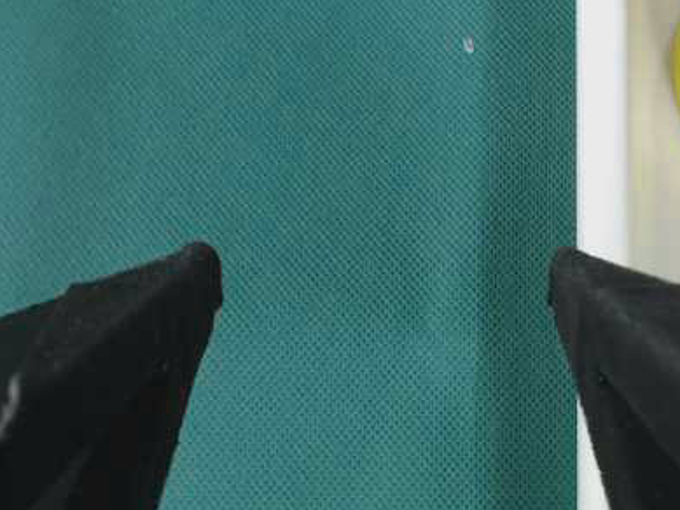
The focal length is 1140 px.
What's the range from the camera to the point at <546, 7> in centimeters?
approx. 26.8 cm
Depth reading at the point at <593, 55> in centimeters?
approx. 22.1 cm
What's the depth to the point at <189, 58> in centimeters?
approx. 26.4 cm
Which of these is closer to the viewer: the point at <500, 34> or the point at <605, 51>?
the point at <605, 51>
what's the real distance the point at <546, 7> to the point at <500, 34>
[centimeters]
approx. 1.3 cm
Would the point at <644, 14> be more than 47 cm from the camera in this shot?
no
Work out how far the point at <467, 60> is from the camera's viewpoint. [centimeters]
approx. 26.5 cm
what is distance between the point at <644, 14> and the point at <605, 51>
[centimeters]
approx. 5.2 cm
